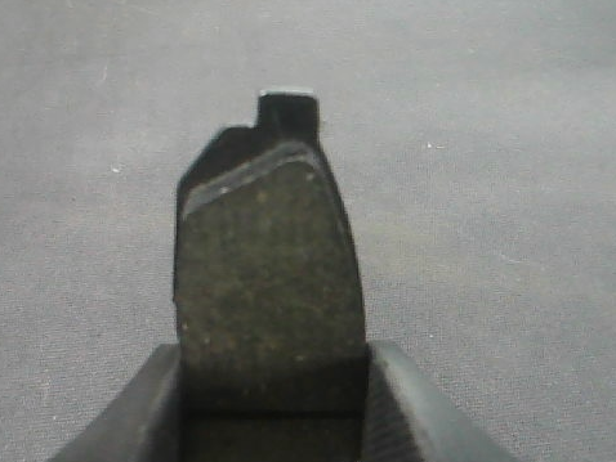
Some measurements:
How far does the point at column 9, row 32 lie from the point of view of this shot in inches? 28.1 inches
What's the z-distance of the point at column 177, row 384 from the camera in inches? 4.3 inches
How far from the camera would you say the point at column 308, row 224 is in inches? 4.4 inches
